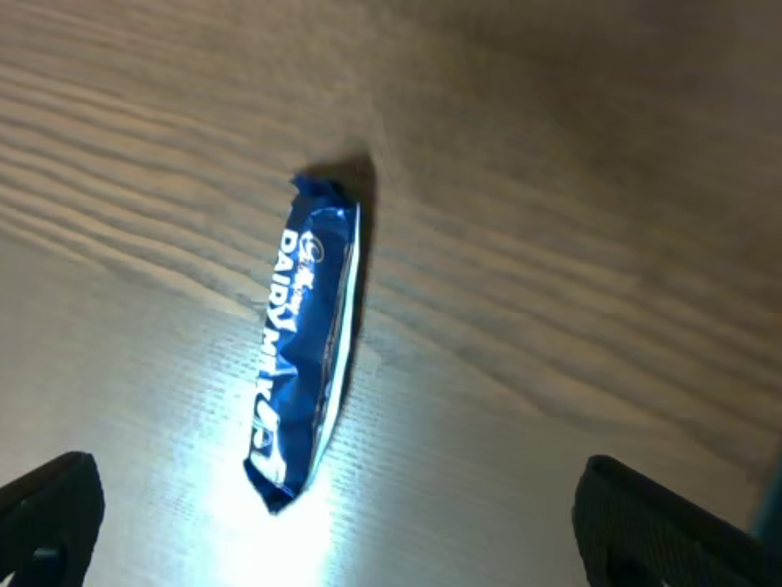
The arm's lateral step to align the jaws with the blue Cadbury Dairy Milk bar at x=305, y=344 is 0.011 metres to the left.
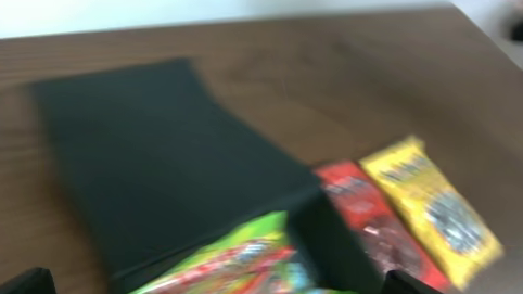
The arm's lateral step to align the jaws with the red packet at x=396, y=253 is 0.191 metres to the right.
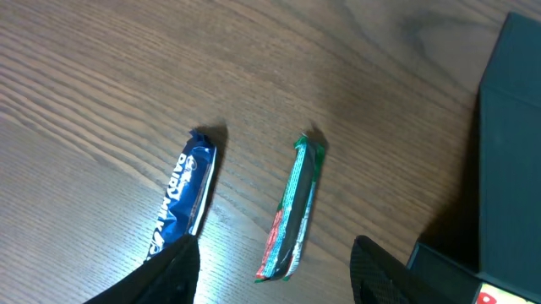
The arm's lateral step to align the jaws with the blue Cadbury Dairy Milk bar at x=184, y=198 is 0.078 metres to the left.
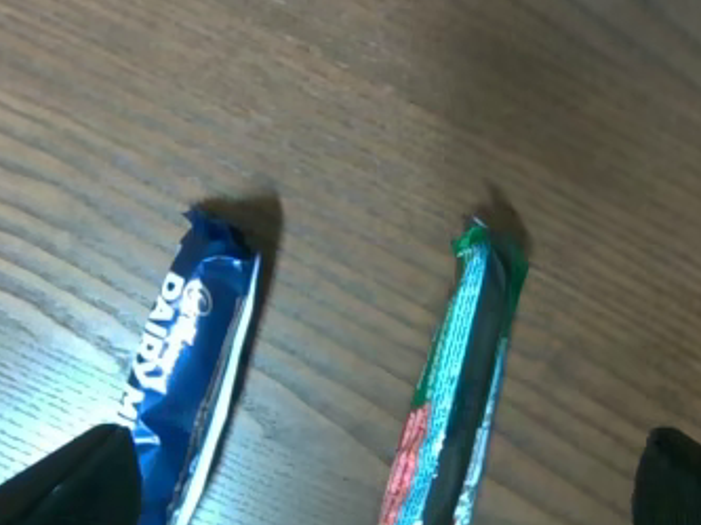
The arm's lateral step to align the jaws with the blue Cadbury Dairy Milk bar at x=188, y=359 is 0.067 metres to the left.
